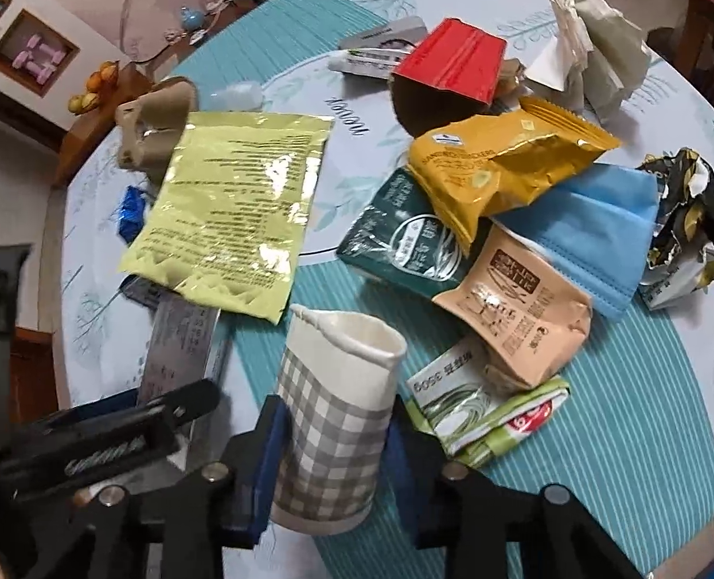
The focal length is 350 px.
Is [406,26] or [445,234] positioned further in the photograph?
[406,26]

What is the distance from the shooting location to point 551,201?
127 millimetres

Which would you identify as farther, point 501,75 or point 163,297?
point 163,297

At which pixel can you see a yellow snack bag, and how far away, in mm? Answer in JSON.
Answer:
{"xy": [497, 164], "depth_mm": 119}

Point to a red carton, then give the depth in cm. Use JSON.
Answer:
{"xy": [452, 65], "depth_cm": 15.4}

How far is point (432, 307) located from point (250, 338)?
109 millimetres

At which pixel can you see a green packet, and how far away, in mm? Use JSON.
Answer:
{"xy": [401, 239], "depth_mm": 153}

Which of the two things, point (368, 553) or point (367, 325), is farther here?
point (368, 553)

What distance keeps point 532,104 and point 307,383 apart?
15.7 centimetres

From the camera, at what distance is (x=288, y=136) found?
8.88 inches

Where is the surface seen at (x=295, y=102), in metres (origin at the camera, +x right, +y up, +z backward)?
(-0.047, 0.151, -0.250)

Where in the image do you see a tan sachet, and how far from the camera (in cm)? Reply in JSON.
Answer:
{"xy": [521, 313], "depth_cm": 13.1}

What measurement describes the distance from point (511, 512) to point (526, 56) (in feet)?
0.906

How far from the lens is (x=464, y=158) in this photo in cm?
12.4

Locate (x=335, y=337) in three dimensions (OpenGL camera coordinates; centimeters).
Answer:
(-0.6, -1.4, -10.4)

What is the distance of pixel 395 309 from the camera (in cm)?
18.0

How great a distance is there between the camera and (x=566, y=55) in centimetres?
13.0

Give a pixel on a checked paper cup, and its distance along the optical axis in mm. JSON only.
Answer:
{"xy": [334, 417], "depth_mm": 100}

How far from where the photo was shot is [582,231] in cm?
12.1

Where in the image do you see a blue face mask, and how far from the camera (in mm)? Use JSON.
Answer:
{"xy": [589, 228], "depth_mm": 118}

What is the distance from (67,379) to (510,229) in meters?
0.416

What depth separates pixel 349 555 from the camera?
0.488 feet

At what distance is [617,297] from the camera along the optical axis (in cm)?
11.4
